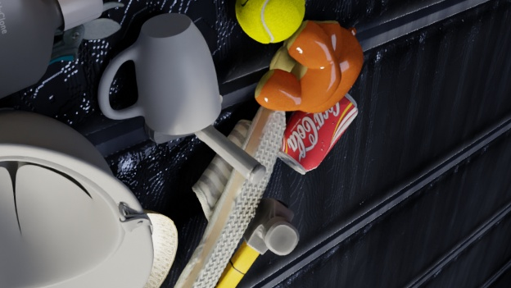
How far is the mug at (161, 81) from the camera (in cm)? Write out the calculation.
Edges: (98, 96), (221, 96)
Real size ≈ 10.8 cm
Size in pixels = 221 - 98 = 123 px
Focal length ≈ 750 px
Depth = focal length · real size / size in pixels = 750 · 10.8 / 123 = 65.9 cm
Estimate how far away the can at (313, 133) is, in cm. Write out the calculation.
Edges: (347, 93), (291, 167)
Real size ≈ 11.2 cm
Size in pixels = √((347 - 291)² + (167 - 93)²) = 93 px
Depth = focal length · real size / size in pixels = 750 · 11.2 / 93 = 90.3 cm
